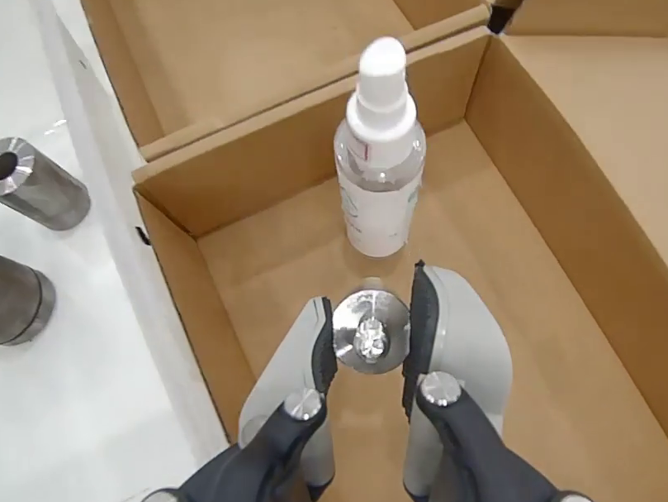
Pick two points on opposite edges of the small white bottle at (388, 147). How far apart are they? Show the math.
True size ≈ 3.7 cm
Edge pixels: (334, 147), (425, 147)
Size in the image = 425 - 334 = 91 px
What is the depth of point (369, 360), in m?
0.128
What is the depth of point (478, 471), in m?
0.073
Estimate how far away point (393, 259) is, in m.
0.250
